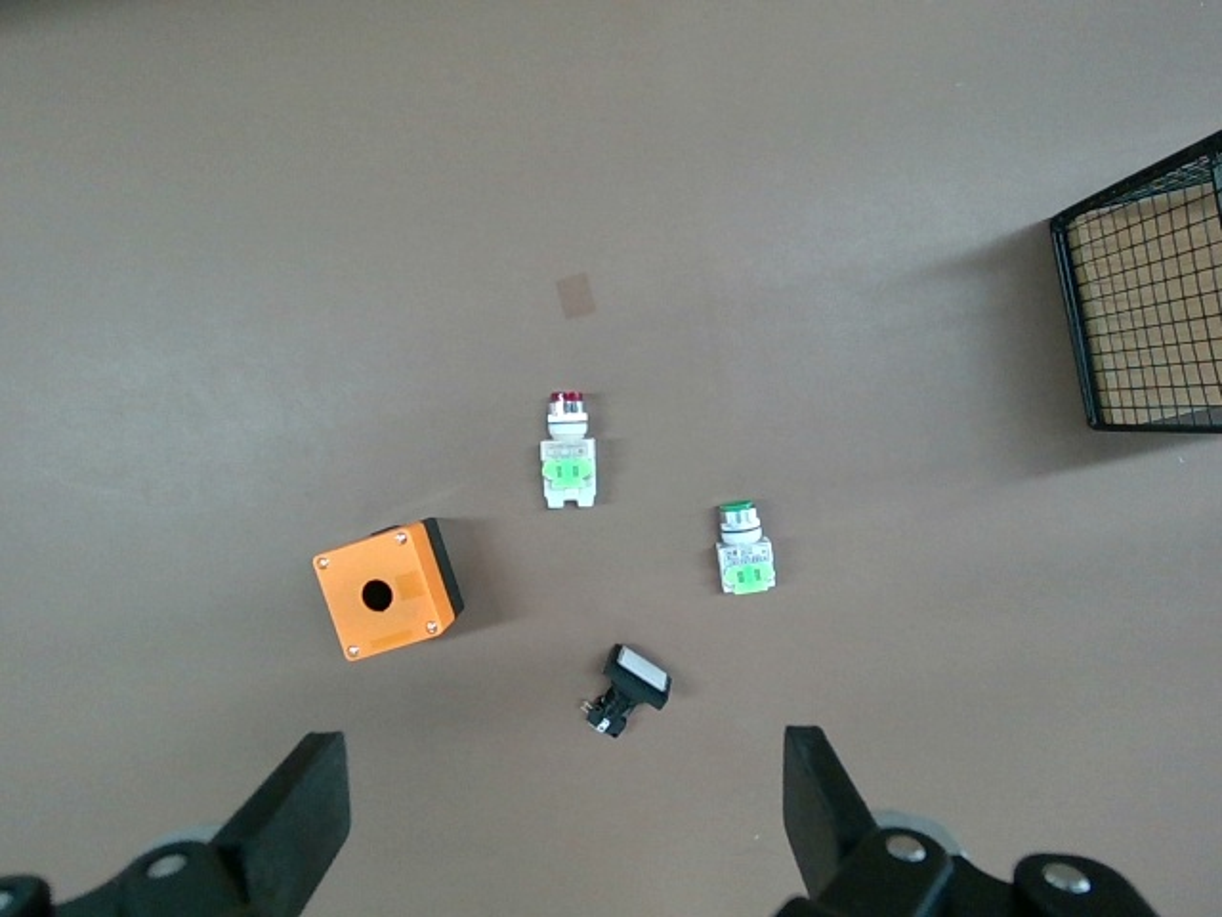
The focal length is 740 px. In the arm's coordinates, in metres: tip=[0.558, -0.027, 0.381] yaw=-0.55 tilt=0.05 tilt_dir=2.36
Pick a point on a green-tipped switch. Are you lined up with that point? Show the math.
Green-tipped switch: pixel (745, 551)
Spot straight below the gripper: (632, 510)
Error right in the picture: about 0.079 m
Error up in the picture: about -0.026 m
Picture right, in the arm's axes = (cos(yaw), sin(yaw)) = (cos(-0.55), sin(-0.55)) = (0.853, -0.523)
Picture up, in the arm's axes = (-sin(yaw), cos(yaw)) = (0.523, 0.853)
Move = error right * picture right + error up * picture up = 0.079 * (0.853, -0.523) + (-0.026) * (0.523, 0.853) = (0.054, -0.063) m
New position = tip + move = (0.558, -0.027) + (0.054, -0.063) = (0.612, -0.090) m
Distance to move = sqrt(0.054^2 + (-0.063)^2) = 0.083 m
Lined up (within 0.02 m)? 0.083 >= 0.02, so no
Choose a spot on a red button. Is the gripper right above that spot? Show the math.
Red button: pixel (568, 459)
Spot straight below the gripper: (632, 510)
Error right in the picture: about -0.044 m
Error up in the picture: about 0.041 m
Picture right, in the arm's axes = (cos(yaw), sin(yaw)) = (cos(-0.55), sin(-0.55)) = (0.853, -0.523)
Picture up, in the arm's axes = (-sin(yaw), cos(yaw)) = (0.523, 0.853)
Move = error right * picture right + error up * picture up = -0.044 * (0.853, -0.523) + 0.041 * (0.523, 0.853) = (-0.016, 0.058) m
New position = tip + move = (0.558, -0.027) + (-0.016, 0.058) = (0.542, 0.031) m
Distance to move = sqrt((-0.016)^2 + 0.058^2) = 0.060 m
Lined up (within 0.02 m)? 0.060 >= 0.02, so no
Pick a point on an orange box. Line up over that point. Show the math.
Orange box: pixel (390, 589)
Spot straight below the gripper: (632, 510)
Error right in the picture: about -0.165 m
Error up in the picture: about -0.044 m
Picture right, in the arm's axes = (cos(yaw), sin(yaw)) = (cos(-0.55), sin(-0.55)) = (0.853, -0.523)
Picture up, in the arm's axes = (-sin(yaw), cos(yaw)) = (0.523, 0.853)
Move = error right * picture right + error up * picture up = -0.165 * (0.853, -0.523) + (-0.044) * (0.523, 0.853) = (-0.164, 0.049) m
New position = tip + move = (0.558, -0.027) + (-0.164, 0.049) = (0.394, 0.022) m
Distance to move = sqrt((-0.164)^2 + 0.049^2) = 0.171 m
Lined up before moving (within 0.02 m)? 0.171 >= 0.02, so no
